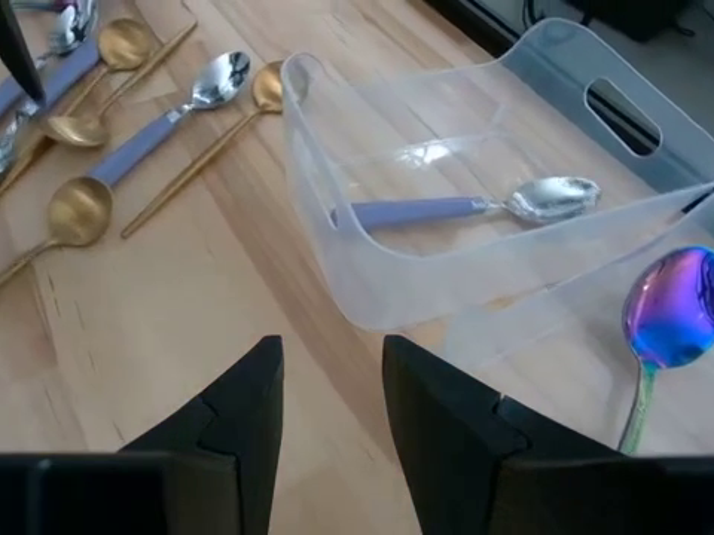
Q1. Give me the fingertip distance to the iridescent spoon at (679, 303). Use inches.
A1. 8 in

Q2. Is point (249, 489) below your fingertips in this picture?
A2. yes

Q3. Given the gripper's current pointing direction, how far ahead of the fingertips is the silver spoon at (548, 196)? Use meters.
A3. 0.19 m

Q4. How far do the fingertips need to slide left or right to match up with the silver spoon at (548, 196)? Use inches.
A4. right: 6 in

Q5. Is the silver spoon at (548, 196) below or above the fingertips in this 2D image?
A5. above

